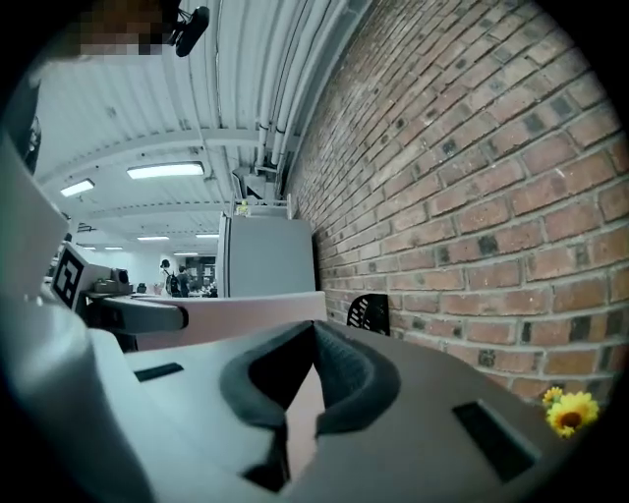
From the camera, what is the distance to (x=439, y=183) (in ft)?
0.897

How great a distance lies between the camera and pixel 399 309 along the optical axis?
396 mm

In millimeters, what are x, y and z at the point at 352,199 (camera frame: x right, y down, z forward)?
(166, -221, 619)

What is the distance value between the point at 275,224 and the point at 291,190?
3.590 feet

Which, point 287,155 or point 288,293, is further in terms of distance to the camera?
point 287,155

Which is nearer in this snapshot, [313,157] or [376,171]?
[376,171]

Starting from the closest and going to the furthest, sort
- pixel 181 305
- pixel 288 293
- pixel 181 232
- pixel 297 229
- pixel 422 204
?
pixel 181 305, pixel 422 204, pixel 288 293, pixel 297 229, pixel 181 232

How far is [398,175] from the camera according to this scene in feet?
1.270

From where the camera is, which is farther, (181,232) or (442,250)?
(181,232)

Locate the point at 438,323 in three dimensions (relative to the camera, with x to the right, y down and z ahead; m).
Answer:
(0.304, 0.179, 0.277)

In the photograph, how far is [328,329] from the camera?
3.73 inches

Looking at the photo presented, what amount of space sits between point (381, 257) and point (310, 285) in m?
0.495

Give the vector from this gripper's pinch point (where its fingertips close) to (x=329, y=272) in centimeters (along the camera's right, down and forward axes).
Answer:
(9.6, 7.5, 73.8)

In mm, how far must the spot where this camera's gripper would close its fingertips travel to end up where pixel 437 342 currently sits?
396

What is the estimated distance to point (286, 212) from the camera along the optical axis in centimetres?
152.3

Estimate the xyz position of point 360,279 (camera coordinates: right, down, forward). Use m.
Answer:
(0.187, 0.119, 0.583)

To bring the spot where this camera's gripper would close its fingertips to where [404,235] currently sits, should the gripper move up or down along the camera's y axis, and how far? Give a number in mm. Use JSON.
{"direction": "up", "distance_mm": 96}

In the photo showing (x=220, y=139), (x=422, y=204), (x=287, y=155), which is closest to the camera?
(x=422, y=204)

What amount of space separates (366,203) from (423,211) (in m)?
0.241

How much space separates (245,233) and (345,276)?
58.4 centimetres

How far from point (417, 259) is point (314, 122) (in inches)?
50.90

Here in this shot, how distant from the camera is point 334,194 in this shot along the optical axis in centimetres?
76.7

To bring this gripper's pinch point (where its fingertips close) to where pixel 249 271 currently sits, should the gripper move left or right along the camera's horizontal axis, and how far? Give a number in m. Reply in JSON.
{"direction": "left", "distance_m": 0.342}

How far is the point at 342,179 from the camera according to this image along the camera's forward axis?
687 mm

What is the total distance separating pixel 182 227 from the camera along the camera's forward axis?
3.286 metres

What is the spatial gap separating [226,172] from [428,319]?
2830mm

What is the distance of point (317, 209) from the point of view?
100.0cm
